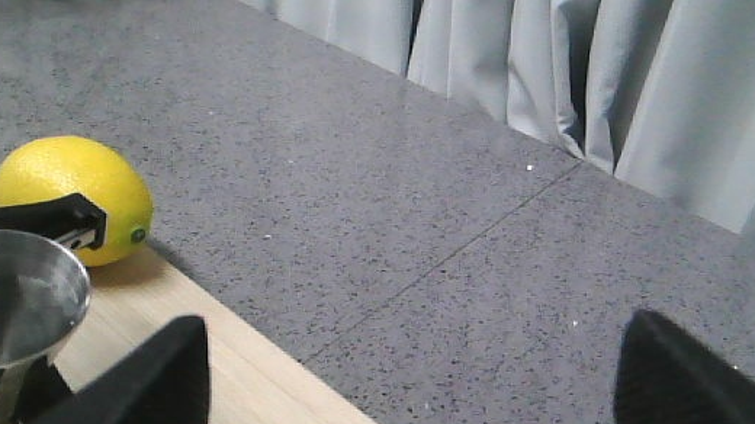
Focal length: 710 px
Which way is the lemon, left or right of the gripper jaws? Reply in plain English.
Relative to the end effector, the lemon falls on the left.
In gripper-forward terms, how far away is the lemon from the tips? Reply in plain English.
Moving straight along its axis, the tool tip reaches the level of the lemon after 23.7 centimeters.
